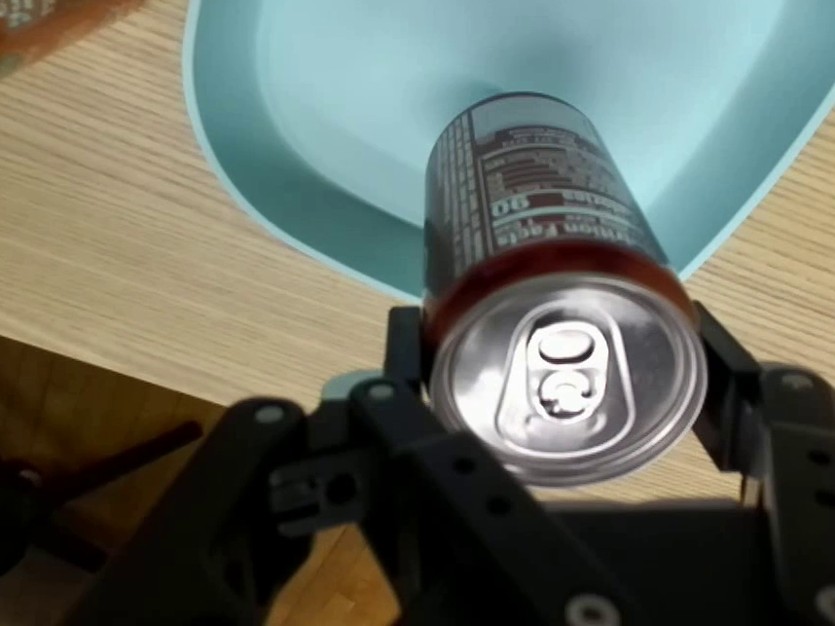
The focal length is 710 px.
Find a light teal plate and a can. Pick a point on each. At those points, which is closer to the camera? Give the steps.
Light teal plate: pixel (692, 28), depth ≈ 22.6 cm
Can: pixel (562, 317), depth ≈ 13.5 cm
Comparison: 13.5 < 22.6
Answer: can
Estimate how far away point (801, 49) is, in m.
0.221
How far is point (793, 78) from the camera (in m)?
0.225
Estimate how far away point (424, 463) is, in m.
0.097
